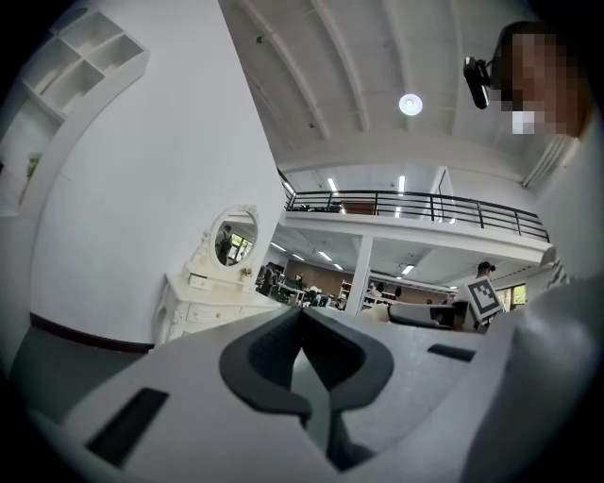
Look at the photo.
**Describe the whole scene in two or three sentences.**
The wide, round view looks out over a pale gripper with black jaws into a bright, high-ceilinged room. On the left are a white wall, white shelves and an ornate white dressing table with an oval mirror. Farther back there is a busy work area beneath an upper level with a dark railing, and a person on the right is next to a black-and-white square marker.

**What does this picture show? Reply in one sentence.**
A fisheye view past a black gripper shows a large indoor space with a white dressing table against a wall and an upper level behind a railing.

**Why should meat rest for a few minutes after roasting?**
Resting helps the meat hold on to its juices when it is cut.

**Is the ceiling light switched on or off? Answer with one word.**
On

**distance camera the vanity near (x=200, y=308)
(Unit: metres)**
0.69 m

